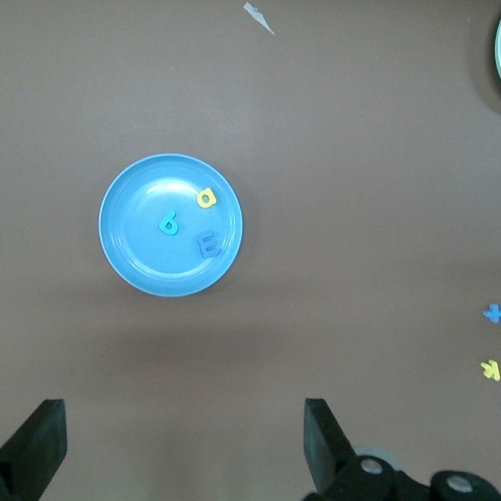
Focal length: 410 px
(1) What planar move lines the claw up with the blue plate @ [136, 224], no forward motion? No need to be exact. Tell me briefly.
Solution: You'd go 10 cm to the left and 7 cm up.
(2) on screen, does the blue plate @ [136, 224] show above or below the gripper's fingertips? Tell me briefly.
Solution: In the picture, the blue plate @ [136, 224] is above the gripper's fingertips.
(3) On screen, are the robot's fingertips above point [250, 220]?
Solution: No.
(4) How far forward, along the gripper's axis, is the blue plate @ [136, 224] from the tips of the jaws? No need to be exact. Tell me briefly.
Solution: About 42 cm.
